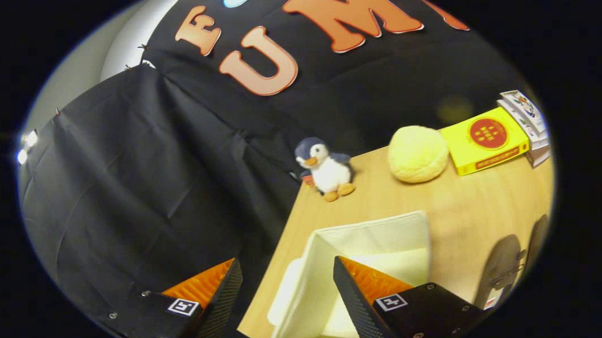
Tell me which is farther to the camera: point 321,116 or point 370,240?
point 321,116

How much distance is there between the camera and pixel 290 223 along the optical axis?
0.62 metres

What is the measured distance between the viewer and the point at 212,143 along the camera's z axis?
2.794ft

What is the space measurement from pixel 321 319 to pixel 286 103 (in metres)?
0.82

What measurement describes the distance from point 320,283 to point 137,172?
796 millimetres

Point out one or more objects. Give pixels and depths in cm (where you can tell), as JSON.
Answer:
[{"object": "round yellow plush ball", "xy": [418, 154], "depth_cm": 36.4}, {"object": "yellow book", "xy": [484, 140]}, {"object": "small plush penguin", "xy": [325, 169], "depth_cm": 54.8}, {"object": "wooden table", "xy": [484, 212]}, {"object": "shoes", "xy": [504, 271]}, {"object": "storage box", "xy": [371, 234], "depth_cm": 26.7}]

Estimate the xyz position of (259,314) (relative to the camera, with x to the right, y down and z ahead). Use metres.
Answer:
(-0.100, 0.431, 0.327)

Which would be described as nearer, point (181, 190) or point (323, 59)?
point (323, 59)

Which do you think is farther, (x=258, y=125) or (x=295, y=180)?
(x=295, y=180)

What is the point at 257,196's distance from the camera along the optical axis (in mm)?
941

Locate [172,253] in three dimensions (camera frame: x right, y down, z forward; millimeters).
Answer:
(-502, 373, 524)

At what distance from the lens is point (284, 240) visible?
564 millimetres

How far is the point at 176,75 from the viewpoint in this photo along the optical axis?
719mm

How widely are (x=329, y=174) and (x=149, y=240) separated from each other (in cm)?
72.4

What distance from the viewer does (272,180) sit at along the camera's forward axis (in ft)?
3.25

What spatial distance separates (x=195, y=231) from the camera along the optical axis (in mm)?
642

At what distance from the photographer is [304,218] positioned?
0.60 meters

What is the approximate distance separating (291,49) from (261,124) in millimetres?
465
